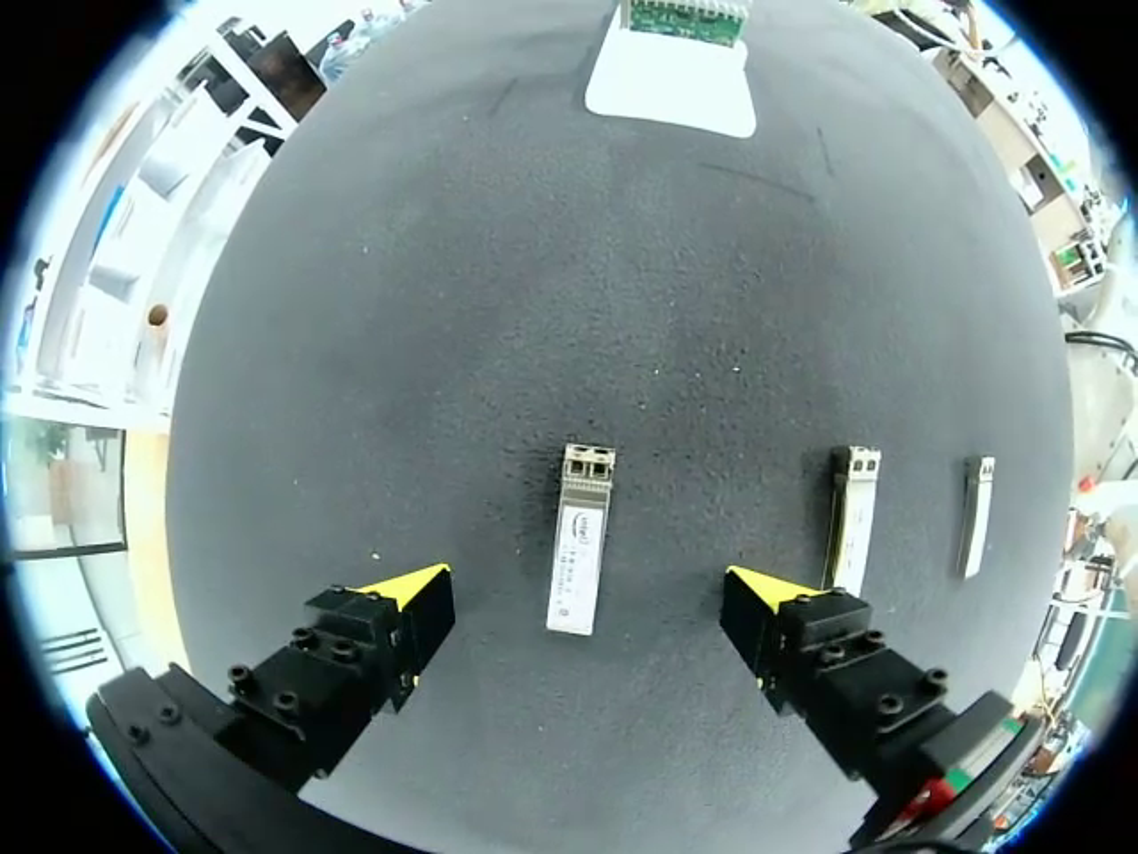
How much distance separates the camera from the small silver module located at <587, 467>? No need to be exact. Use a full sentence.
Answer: The small silver module located at <587, 467> is at a depth of 10 cm.
